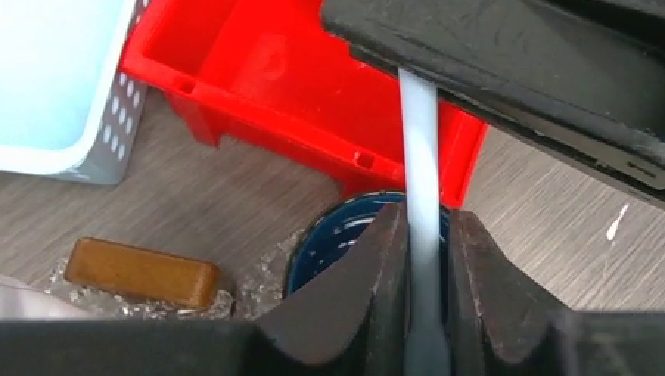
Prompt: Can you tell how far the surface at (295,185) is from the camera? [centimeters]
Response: Looking through the camera, the surface at (295,185) is about 37 centimeters away.

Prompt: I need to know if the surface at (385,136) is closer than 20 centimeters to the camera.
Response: no

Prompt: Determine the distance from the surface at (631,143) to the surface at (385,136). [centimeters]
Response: From the surface at (631,143) to the surface at (385,136) it is 29 centimeters.

